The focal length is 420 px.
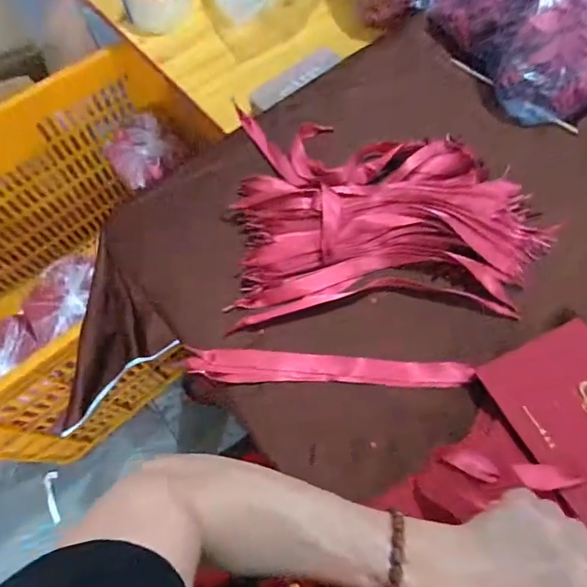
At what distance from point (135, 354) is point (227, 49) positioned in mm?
529

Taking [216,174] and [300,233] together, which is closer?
[300,233]

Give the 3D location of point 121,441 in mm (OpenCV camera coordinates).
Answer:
(-371, 320, 917)

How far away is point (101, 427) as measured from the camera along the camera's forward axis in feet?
2.95

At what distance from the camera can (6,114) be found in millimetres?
785

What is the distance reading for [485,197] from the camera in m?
0.47

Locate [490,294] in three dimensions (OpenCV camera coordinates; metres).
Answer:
(0.213, 0.001, 0.459)

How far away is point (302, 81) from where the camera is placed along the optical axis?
2.031ft

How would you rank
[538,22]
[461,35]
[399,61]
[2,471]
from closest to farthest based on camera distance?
[538,22] < [461,35] < [399,61] < [2,471]

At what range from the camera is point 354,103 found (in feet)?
2.65

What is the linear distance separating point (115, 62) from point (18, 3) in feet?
5.81

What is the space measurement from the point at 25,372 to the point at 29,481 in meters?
0.48

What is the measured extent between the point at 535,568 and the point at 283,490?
0.16 meters

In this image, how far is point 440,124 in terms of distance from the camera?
70.5 centimetres

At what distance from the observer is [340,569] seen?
261mm

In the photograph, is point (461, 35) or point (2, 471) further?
point (2, 471)

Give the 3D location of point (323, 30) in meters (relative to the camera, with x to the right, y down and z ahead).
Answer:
(0.050, -0.437, 0.706)

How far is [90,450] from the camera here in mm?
903

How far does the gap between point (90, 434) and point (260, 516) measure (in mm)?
760

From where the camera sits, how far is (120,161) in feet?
3.13

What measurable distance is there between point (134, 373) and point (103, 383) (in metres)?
0.19

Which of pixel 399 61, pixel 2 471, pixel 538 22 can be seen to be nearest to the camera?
pixel 538 22

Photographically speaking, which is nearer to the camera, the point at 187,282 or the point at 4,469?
the point at 187,282
